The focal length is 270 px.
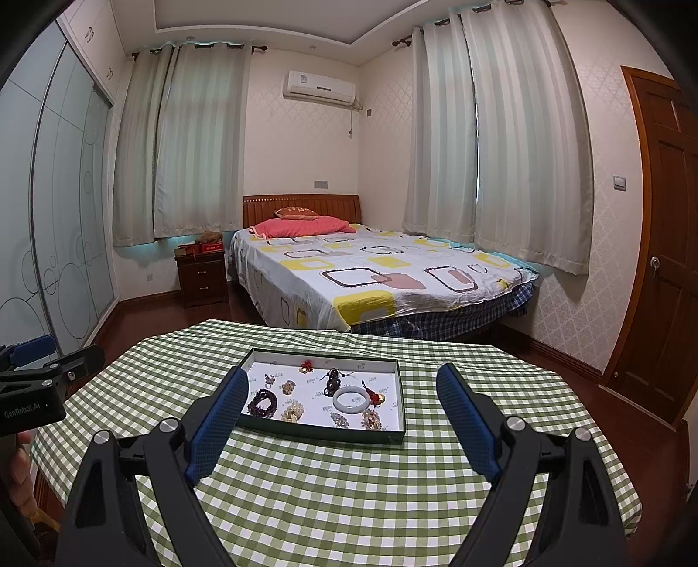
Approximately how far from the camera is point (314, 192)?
2.849m

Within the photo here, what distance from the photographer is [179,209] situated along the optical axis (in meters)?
2.073

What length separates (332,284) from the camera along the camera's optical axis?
0.944 metres

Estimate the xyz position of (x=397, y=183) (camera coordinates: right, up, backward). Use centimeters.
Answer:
(57.4, 116.3, -246.8)

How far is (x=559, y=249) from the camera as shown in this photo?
117.8 cm

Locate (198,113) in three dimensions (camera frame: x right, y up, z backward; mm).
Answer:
(-1355, 1780, -1823)

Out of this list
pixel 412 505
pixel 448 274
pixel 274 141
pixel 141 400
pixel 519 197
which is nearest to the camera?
pixel 412 505

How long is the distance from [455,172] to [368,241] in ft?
2.901

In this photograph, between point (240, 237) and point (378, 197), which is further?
point (378, 197)

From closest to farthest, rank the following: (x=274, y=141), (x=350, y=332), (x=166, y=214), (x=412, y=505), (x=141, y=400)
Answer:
(x=412, y=505), (x=141, y=400), (x=350, y=332), (x=166, y=214), (x=274, y=141)

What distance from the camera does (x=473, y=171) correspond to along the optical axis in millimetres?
1632

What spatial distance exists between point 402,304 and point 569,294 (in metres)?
1.252

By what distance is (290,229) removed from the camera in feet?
7.428

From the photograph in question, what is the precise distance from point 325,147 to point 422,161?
1.245m

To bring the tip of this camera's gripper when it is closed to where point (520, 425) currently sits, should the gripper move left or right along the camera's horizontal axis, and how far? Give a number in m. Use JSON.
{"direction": "right", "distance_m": 0.060}

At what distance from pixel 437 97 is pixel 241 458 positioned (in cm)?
247.7

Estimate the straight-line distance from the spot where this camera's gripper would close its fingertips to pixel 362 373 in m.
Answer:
0.452

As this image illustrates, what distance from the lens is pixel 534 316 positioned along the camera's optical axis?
4.771 ft

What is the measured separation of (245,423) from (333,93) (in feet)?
10.517

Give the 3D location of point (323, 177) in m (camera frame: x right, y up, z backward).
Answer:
(-0.194, 1.392, -2.829)

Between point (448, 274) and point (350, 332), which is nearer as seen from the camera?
point (350, 332)

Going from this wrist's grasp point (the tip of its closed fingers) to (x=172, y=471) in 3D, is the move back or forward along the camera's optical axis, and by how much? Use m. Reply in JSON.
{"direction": "back", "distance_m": 0.078}

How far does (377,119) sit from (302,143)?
2.911 ft

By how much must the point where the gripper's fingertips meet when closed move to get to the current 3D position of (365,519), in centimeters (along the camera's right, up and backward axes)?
(3.1, -24.2, -12.3)

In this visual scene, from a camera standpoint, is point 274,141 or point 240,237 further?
point 274,141

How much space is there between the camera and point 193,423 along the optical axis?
7.4 centimetres

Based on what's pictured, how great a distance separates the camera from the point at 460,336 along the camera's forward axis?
1.150 meters
